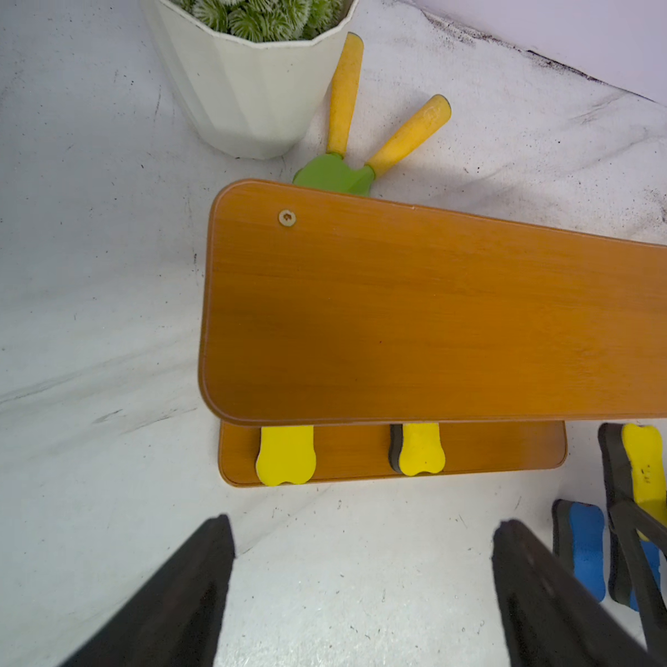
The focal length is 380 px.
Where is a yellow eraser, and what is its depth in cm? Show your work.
Pixel: (285, 462)
Opposite edges: (258, 456), (315, 455)
Span in the image = sqrt((315 - 258)**2 + (456 - 455)**2) = 57 px
True span ~ 3.7 cm
Depth = focal length * true span / span in the image = 380 * 3.7 / 57 = 24.7 cm
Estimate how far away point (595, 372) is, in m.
0.196
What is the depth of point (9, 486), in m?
0.227
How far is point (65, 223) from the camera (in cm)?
26.6
